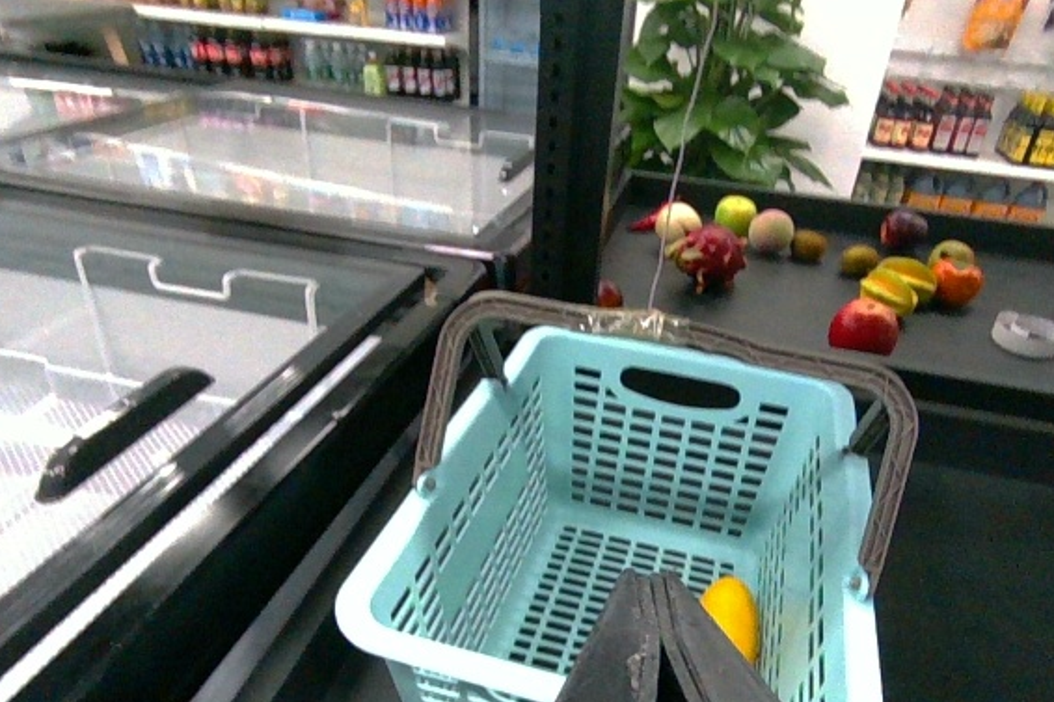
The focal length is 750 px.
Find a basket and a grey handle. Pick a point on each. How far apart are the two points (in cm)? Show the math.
Basket: at (617, 453), depth ≈ 71.1 cm
Grey handle: at (498, 306), depth ≈ 45.5 cm
Difference across the image ≈ 12.6 cm
Depth difference = 71.1 − 45.5 = 25.6 cm
Distance = √(difference across the image² + depth difference²) = √(12.6² + 25.6²) = 28.5 cm
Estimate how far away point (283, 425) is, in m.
0.636
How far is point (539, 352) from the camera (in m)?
0.659
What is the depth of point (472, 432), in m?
0.525
